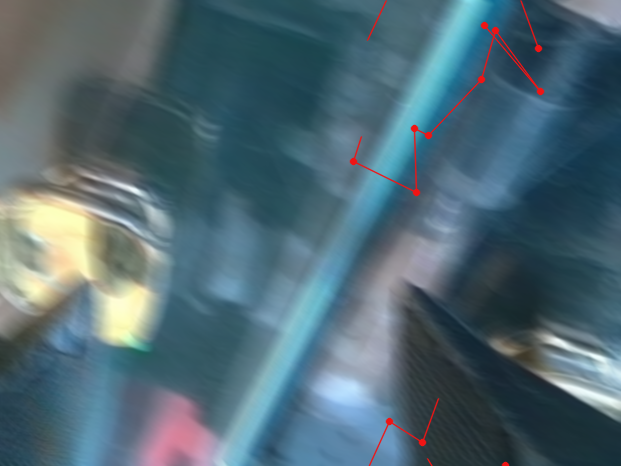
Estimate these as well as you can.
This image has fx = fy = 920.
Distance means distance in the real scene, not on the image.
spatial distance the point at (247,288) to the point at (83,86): 5cm
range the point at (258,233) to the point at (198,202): 1cm
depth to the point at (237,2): 12cm
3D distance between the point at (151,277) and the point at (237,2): 5cm
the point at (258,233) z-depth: 15cm
